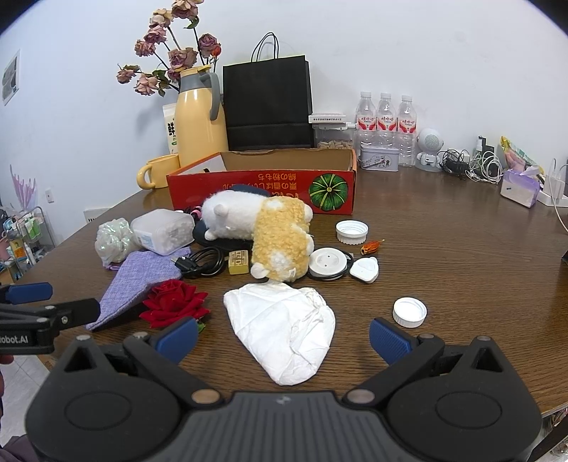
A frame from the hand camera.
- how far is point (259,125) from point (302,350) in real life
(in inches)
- 26.9 inches
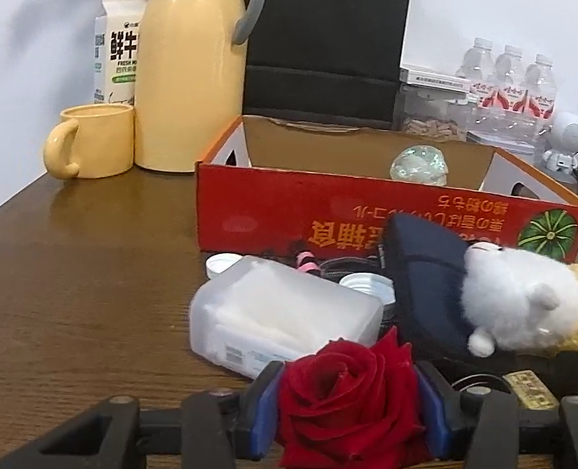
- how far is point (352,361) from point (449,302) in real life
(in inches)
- 4.9 inches
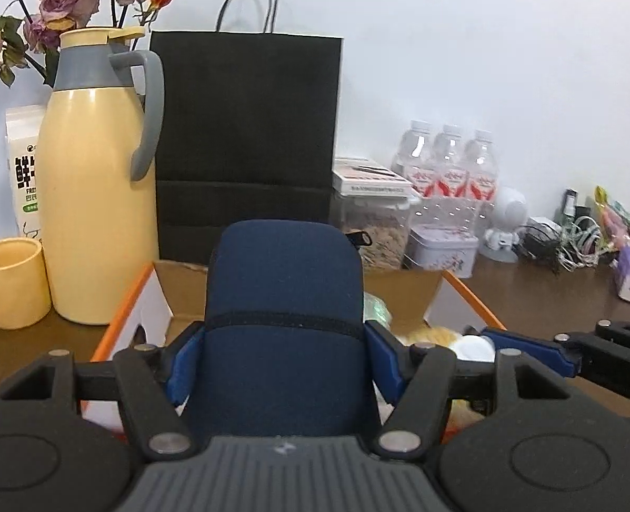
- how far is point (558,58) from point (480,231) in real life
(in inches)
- 16.1 inches
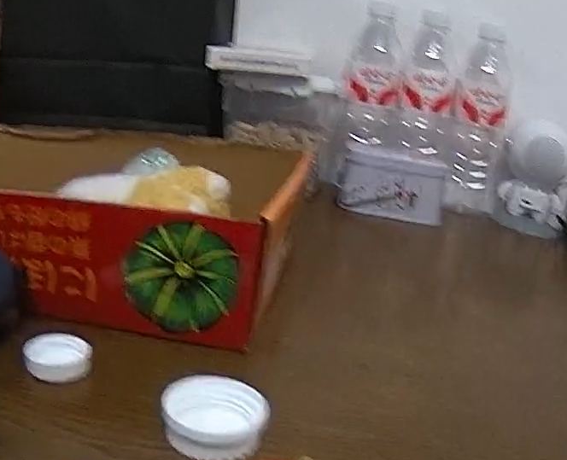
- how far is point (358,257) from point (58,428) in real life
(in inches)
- 12.2 inches
